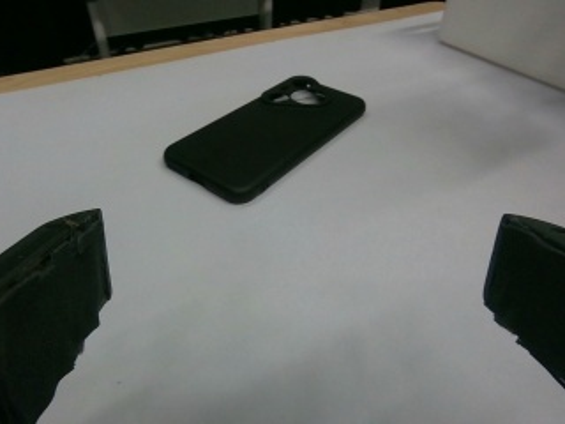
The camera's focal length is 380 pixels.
distance camera the black phone case at (267, 140)
(Unit: cm) Round it. Reply in plain English. Roughly 27 cm from the viewpoint.
Depth ordering question: the point at (94, 202) in front of the point at (122, 283) relative to the camera? No.
Could you estimate how far the point at (150, 361) is from the camera? (Unit: cm) Round it. Reply in plain English. Close to 16 cm.
farther from camera: the point at (399, 375) or the point at (214, 20)? Reply in plain English. The point at (214, 20), by depth.
What's the distance from my viewpoint to the point at (87, 271)? (Unit: cm) Round it. Reply in plain English. About 8 cm.
